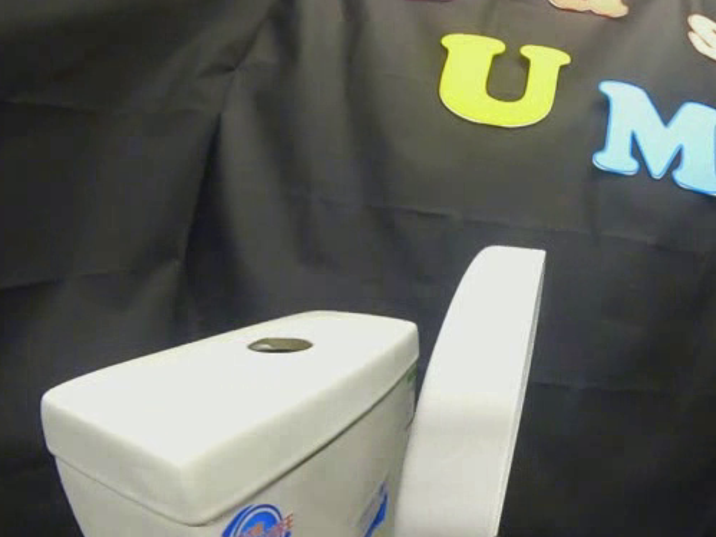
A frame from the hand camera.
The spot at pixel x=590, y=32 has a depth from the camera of 43.0 inches.
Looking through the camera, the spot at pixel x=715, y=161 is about 36.7 inches away.
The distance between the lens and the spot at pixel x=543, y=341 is 37.0 inches.
